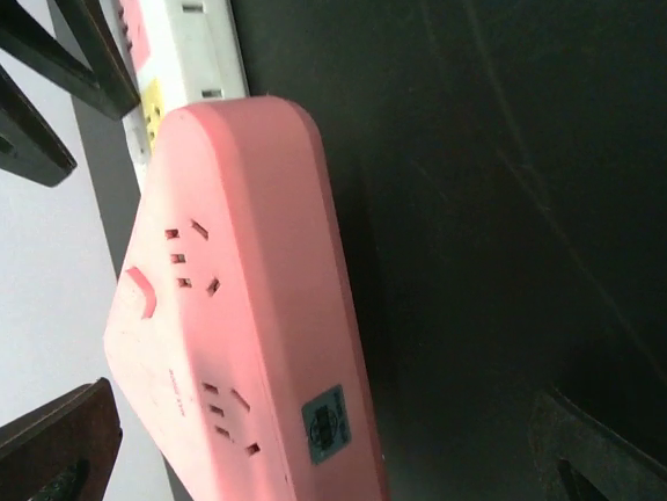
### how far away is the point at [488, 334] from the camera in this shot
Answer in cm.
approximately 10.7 centimetres

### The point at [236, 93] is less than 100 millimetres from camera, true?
no

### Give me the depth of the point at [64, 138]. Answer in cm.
approximately 51.2 centimetres

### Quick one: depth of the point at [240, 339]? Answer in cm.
approximately 9.7 centimetres

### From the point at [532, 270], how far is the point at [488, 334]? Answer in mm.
approximately 21 millimetres

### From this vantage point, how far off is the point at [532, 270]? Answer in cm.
approximately 9.4 centimetres

